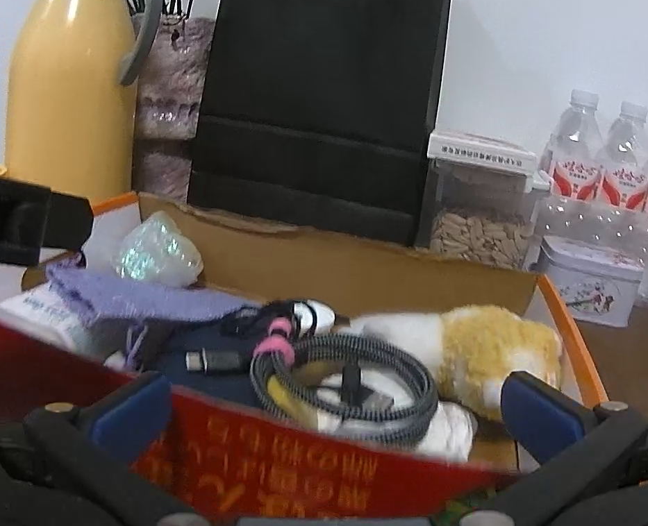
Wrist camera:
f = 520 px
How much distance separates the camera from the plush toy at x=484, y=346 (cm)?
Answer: 24.9
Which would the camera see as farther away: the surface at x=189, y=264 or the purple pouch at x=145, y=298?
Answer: surface at x=189, y=264
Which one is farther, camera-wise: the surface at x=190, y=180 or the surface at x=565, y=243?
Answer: surface at x=190, y=180
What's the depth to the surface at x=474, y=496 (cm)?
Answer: 15.2
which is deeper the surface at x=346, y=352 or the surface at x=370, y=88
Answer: surface at x=370, y=88
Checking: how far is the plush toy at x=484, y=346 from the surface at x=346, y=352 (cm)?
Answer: 7.2
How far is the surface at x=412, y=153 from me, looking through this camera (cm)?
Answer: 49.2
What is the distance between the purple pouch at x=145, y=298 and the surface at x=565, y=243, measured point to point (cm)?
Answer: 41.1
